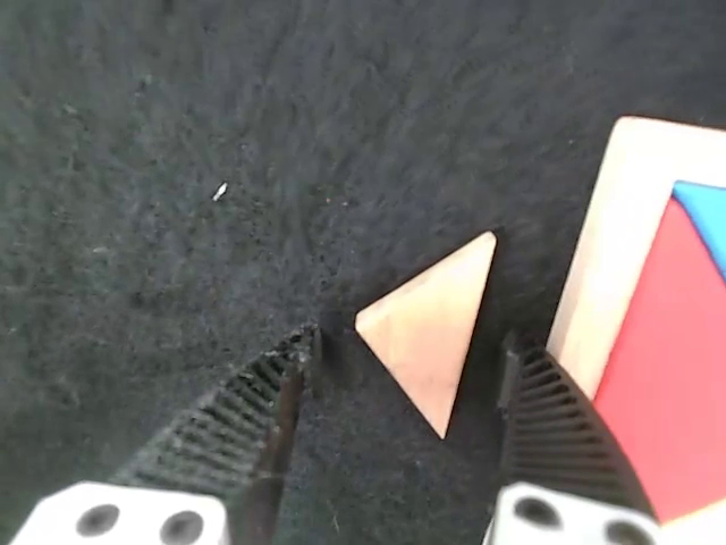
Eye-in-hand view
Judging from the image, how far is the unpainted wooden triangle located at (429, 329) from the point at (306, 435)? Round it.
About 0.04 m.
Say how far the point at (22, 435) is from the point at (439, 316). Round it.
About 0.12 m.
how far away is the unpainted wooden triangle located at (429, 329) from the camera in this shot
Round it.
About 0.12 m.
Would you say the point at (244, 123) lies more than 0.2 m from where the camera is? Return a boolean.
False
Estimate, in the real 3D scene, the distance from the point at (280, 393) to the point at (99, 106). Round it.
About 0.07 m.
